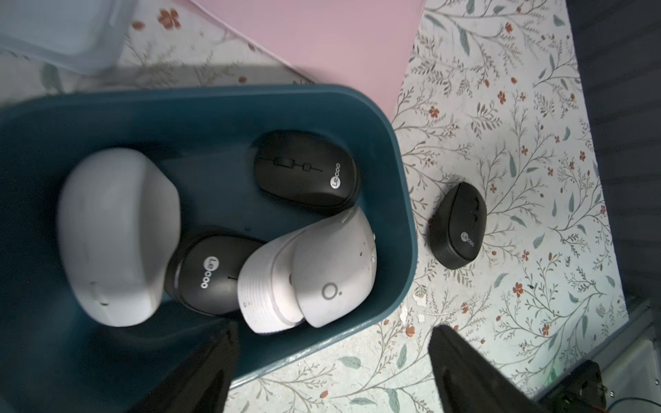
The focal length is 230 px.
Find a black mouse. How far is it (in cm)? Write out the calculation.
Position in the image: (458, 225)
Edges: (444, 266), (473, 187)
Span in pixels = sqrt((473 - 444)^2 + (266 - 187)^2) = 84 px
Real span ≈ 9.2 cm
Depth = focal length * real span / span in pixels = 230 * 9.2 / 84 = 25.2 cm
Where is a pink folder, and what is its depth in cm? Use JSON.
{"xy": [345, 42], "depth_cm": 24.0}
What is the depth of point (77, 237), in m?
0.129
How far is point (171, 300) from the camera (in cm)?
17.5
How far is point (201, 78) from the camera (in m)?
0.196
